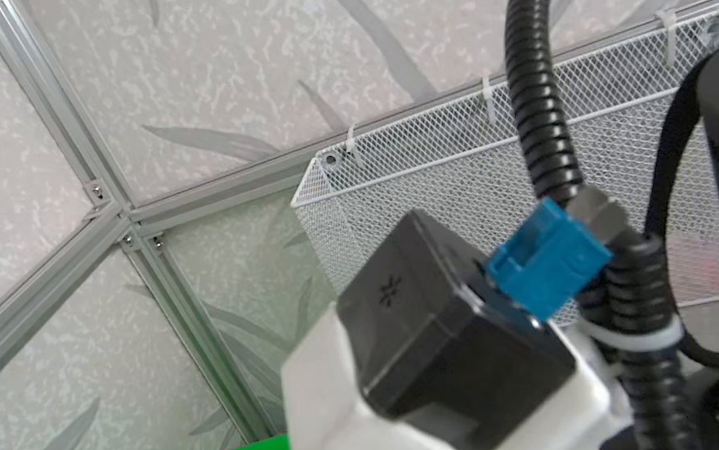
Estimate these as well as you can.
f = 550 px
less depth (the point at (602, 50) vs the point at (426, 418)): point at (426, 418)
estimated depth of the point at (216, 127) (inches): 22.8
the point at (336, 344) z-depth (inches): 3.8
viewer distance to the point at (58, 412) (inches): 20.5
spatial distance the point at (216, 127) to the point at (272, 28) (inches): 4.7
sensor-to-point at (38, 296) distance (inches): 19.3
